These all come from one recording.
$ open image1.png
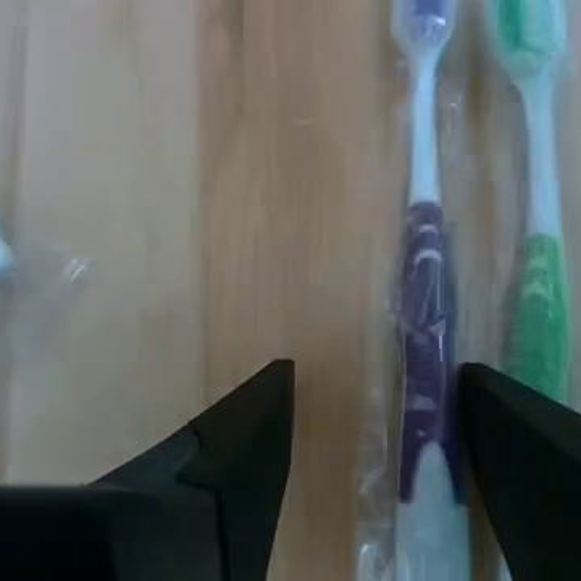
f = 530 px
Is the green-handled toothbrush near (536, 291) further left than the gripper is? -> no
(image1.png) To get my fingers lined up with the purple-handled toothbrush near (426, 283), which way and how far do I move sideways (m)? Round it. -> 0.01m to the right
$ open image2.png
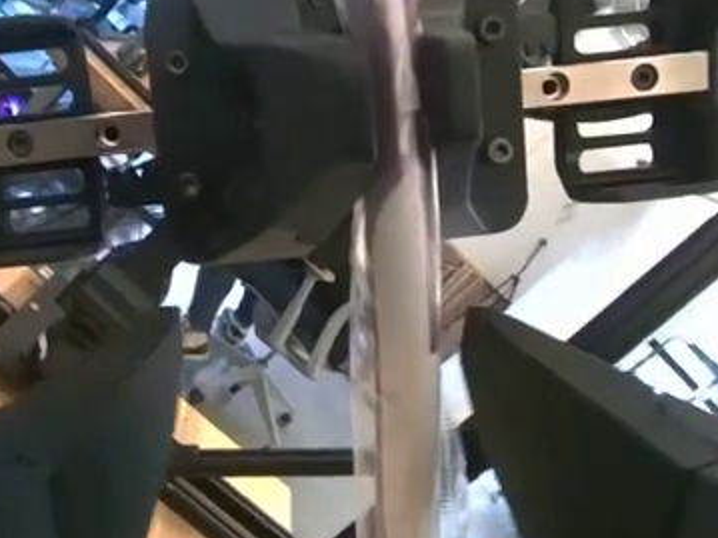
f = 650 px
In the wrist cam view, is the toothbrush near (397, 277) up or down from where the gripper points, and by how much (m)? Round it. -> 0.02m up
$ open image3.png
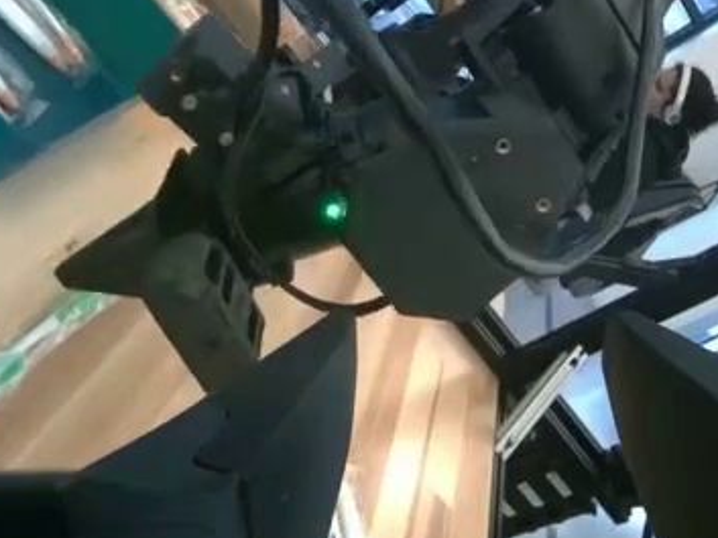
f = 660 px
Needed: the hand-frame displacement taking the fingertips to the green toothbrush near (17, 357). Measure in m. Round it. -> 0.21m to the left, 0.11m down, 0.18m forward
